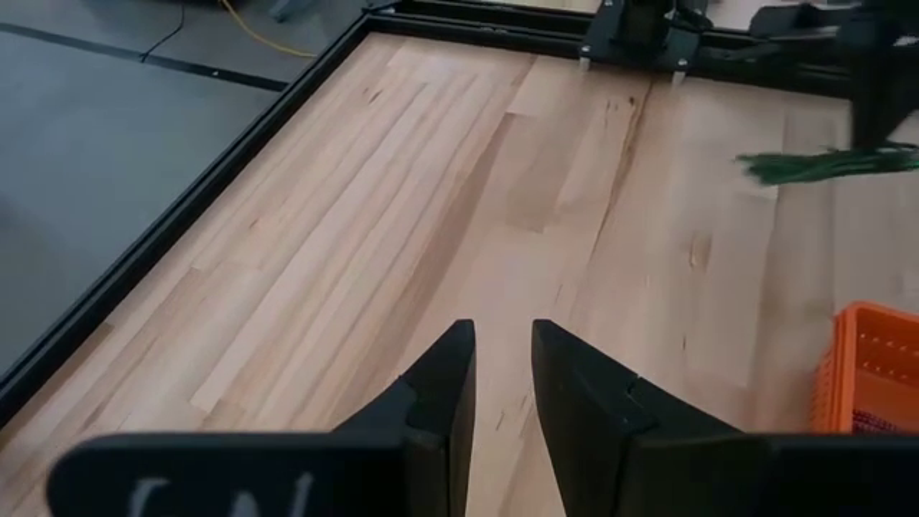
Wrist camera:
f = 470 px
Horizontally speaking, is the orange basket at (x=866, y=389) right of the tool tip? Yes or no?
Yes

Using the camera on my hand, how far up or down is the orange basket at (x=866, y=389) from where I point?
Down by 5.2 inches

how much further forward from fingertips to the orange basket at (x=866, y=389)
6.6 inches

